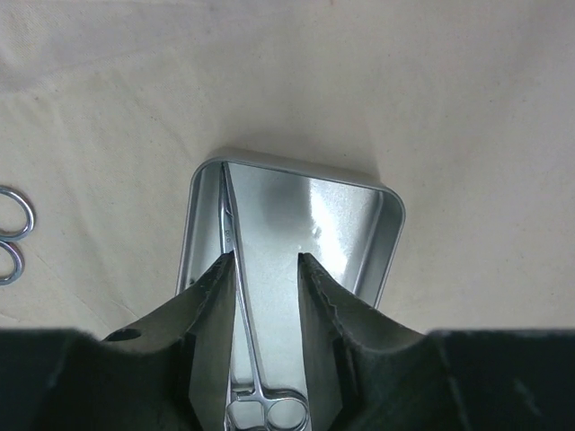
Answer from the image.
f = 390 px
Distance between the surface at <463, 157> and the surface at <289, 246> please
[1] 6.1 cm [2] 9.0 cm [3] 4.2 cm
[2] 9.0 cm
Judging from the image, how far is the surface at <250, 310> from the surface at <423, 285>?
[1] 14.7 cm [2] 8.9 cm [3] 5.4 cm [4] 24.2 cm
[2] 8.9 cm
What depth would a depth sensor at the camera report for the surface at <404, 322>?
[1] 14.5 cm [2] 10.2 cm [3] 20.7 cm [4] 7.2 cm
[3] 20.7 cm
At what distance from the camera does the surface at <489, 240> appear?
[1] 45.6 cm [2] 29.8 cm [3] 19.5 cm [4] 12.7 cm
[3] 19.5 cm
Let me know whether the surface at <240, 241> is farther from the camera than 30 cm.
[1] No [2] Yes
[1] No
